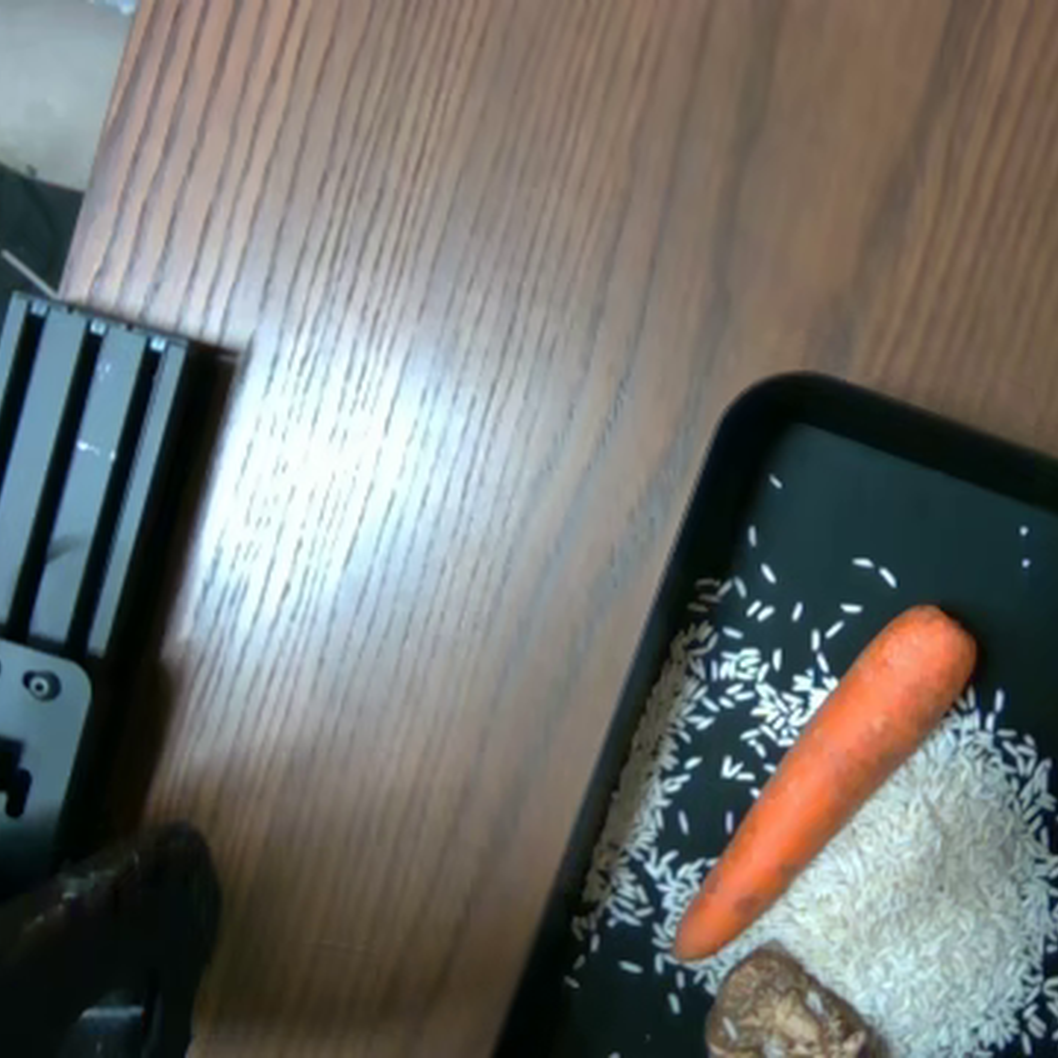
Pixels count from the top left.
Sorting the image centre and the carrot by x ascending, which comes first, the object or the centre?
The centre
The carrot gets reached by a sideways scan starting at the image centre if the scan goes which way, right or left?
Right
